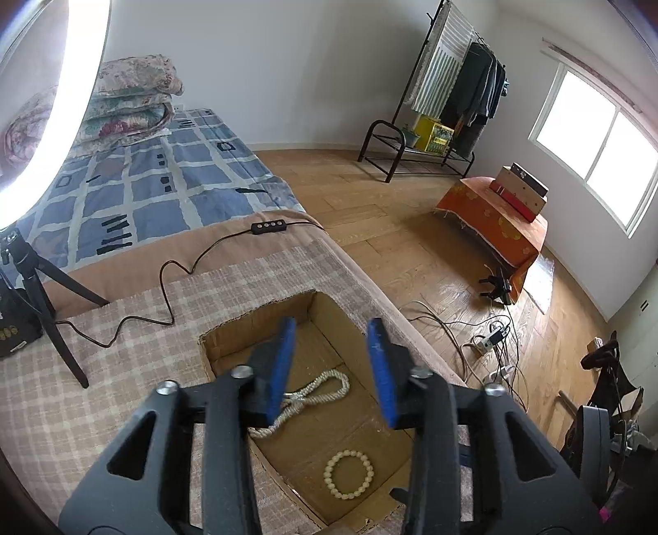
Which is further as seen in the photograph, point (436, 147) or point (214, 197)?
point (436, 147)

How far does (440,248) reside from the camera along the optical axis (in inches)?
50.43

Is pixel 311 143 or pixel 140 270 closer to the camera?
pixel 140 270

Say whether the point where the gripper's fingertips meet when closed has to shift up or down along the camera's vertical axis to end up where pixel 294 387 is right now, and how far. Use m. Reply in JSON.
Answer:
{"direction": "down", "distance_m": 0.119}

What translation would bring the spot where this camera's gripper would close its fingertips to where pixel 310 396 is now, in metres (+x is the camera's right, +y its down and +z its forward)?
(-0.023, 0.130, 0.143)

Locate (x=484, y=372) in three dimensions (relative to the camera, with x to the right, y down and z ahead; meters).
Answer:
(0.584, 0.427, 0.760)

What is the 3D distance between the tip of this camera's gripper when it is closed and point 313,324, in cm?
22.6

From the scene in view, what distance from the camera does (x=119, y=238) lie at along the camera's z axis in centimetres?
36.5

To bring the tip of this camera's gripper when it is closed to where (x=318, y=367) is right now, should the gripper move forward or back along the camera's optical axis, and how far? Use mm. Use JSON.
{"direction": "forward", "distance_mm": 174}

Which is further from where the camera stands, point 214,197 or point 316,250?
point 214,197

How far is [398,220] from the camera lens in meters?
1.352

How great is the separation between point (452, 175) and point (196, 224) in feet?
8.992

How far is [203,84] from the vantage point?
99.7cm

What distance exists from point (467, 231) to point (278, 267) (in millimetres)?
1425

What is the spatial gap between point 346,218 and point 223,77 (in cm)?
105.6

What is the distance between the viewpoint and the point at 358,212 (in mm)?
1288

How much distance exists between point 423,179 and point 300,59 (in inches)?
55.86

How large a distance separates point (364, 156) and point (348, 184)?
19.31 inches

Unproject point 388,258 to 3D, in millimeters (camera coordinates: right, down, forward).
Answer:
(256, -6, 1083)

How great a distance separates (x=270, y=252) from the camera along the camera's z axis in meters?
0.437

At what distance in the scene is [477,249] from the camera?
141.8 centimetres

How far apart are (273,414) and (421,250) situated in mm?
1243

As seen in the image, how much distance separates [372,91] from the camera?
1.662 meters

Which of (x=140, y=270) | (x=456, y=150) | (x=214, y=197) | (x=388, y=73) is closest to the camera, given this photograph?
(x=140, y=270)

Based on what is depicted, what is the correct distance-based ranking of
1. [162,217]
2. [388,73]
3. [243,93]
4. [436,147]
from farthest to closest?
1. [436,147]
2. [388,73]
3. [243,93]
4. [162,217]

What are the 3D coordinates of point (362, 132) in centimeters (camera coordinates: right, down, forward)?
(27.7, -107.1, 194.6)

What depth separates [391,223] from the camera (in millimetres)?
1306
